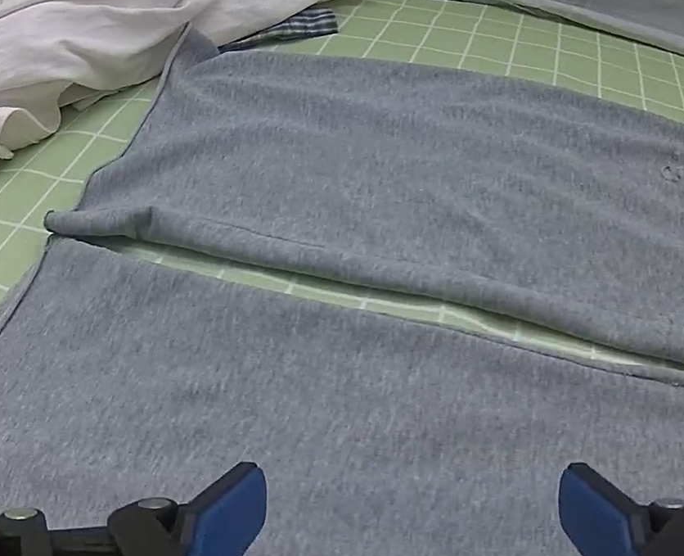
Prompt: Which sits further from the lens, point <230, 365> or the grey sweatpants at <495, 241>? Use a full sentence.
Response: Of the grey sweatpants at <495, 241> and point <230, 365>, the one sitting further away is the grey sweatpants at <495, 241>.

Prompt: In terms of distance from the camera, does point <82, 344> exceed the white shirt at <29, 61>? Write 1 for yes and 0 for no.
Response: 0

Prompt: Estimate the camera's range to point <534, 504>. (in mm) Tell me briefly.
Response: Point <534, 504> sits 223 mm from the camera.

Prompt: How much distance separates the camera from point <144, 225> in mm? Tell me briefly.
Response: Measured from the camera, point <144, 225> is 326 mm away.

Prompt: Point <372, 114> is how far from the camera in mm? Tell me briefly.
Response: The scene depth at point <372, 114> is 410 mm.

